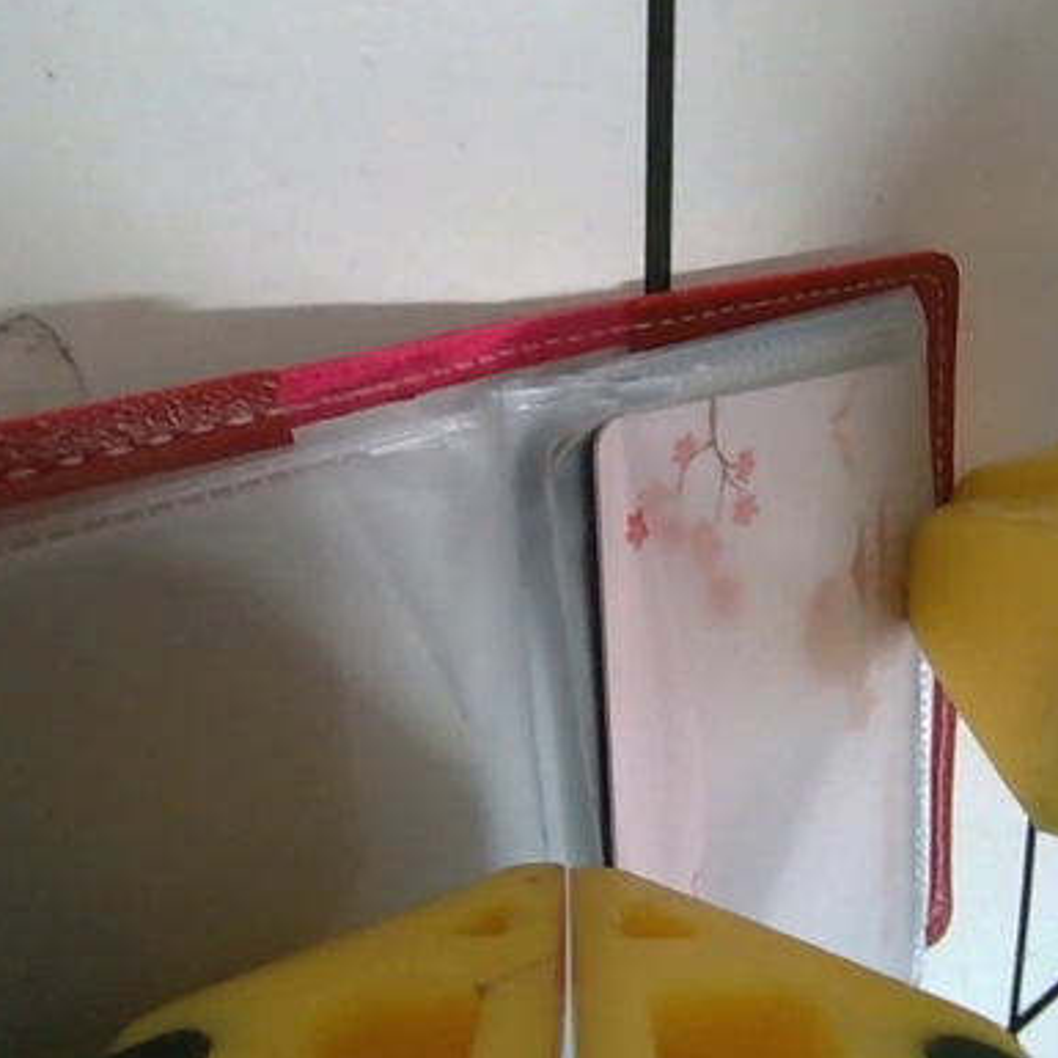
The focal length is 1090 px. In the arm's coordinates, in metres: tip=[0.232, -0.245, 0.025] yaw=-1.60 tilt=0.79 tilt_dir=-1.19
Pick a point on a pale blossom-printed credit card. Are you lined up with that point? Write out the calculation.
Pale blossom-printed credit card: at (740, 652)
Where the gripper would land if lowered straight down: (482, 869)
Offset right in the picture: about 0.033 m
Offset up in the picture: about 0.015 m
Picture right, in the arm's axes = (cos(yaw), sin(yaw)) = (cos(-1.60), sin(-1.60)) = (-0.029, -1.000)
Picture up, in the arm's axes = (-sin(yaw), cos(yaw)) = (1.000, -0.029)
Move = offset right * picture right + offset up * picture up = 0.033 * (-0.029, -1.000) + 0.015 * (1.000, -0.029) = (0.014, -0.033) m
Target = tip + move = (0.232, -0.245) + (0.014, -0.033) = (0.246, -0.278) m
Length of the move = sqrt(0.014^2 + (-0.033)^2) = 0.036 m
Lined up (within 0.02 m)? 0.036 >= 0.02, so no
